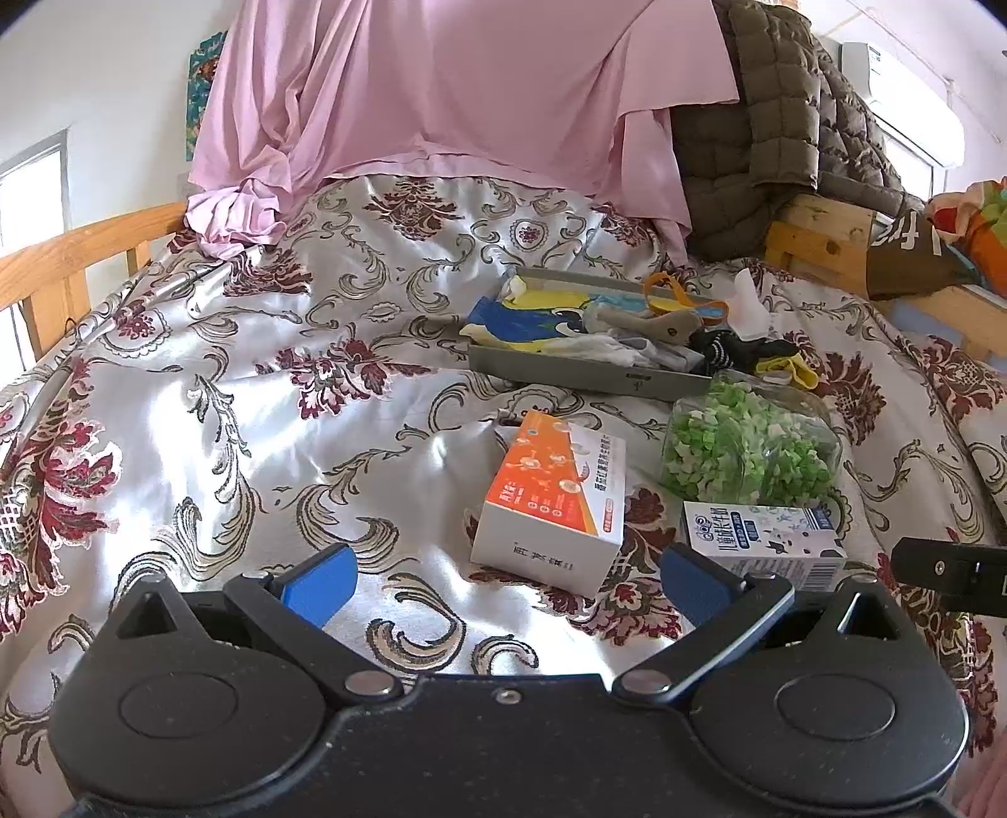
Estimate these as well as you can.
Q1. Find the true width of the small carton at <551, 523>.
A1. Just about 7.5cm.

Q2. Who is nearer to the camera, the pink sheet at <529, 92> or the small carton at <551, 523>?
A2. That would be the small carton.

